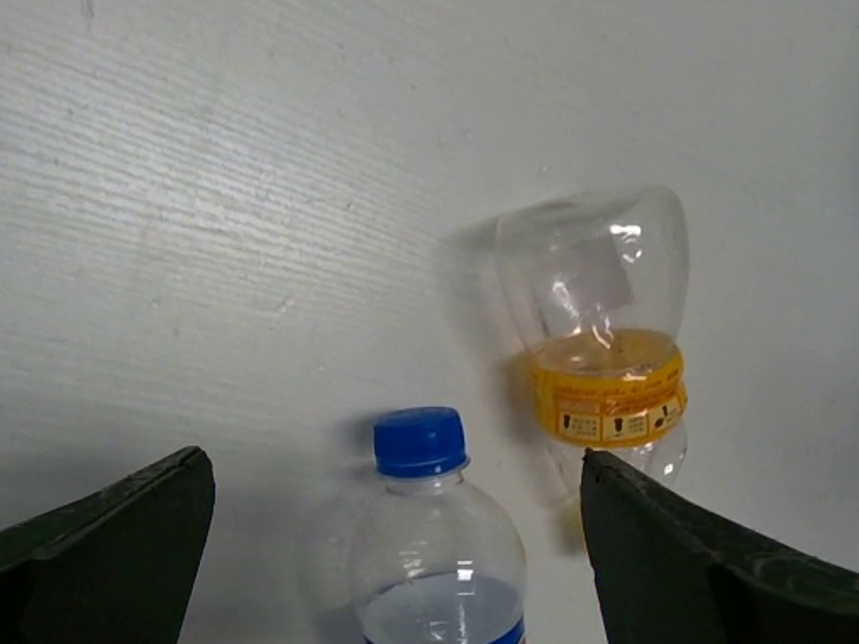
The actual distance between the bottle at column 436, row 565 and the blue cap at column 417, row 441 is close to 0.04m.
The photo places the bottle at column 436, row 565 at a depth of 0.21m.
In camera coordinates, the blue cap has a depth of 0.21m.
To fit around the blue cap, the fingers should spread 0.03m.
